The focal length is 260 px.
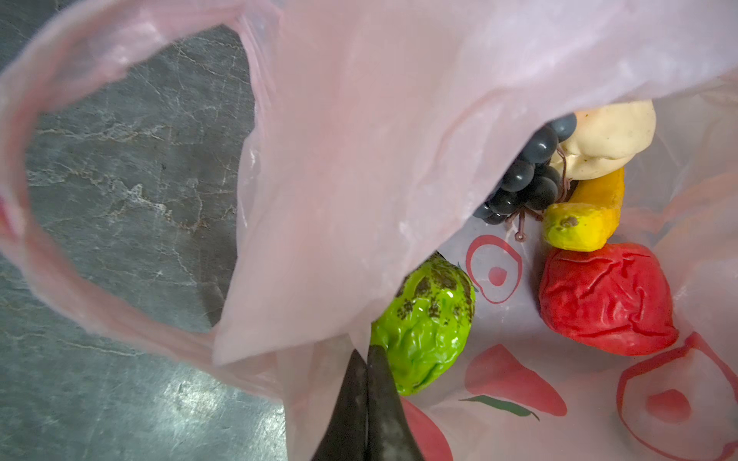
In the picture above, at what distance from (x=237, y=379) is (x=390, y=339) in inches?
3.52

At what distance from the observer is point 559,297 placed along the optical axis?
17.3cm

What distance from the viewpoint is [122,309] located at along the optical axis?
0.409ft

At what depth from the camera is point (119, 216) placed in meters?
0.129

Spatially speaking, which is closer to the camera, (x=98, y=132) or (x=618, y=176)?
(x=98, y=132)

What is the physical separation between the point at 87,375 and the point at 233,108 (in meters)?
0.141

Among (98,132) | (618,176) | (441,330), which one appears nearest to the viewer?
(441,330)

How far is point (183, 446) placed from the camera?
0.125 m

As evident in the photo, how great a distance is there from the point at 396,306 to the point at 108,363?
138 millimetres

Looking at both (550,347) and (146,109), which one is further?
(550,347)

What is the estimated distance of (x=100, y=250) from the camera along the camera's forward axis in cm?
12.5

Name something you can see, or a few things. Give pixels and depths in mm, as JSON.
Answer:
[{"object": "red apple", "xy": [602, 299], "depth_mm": 156}, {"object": "green bumpy fruit", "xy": [427, 323], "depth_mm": 105}]

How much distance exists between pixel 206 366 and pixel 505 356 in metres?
0.187

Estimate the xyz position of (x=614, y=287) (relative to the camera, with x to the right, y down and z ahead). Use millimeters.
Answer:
(146, 38, 154)

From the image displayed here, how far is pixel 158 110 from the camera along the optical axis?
0.140 metres

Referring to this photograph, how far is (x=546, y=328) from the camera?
197mm

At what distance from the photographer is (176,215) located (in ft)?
0.448

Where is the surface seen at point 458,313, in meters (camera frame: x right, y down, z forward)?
(0.038, 0.038, 0.111)
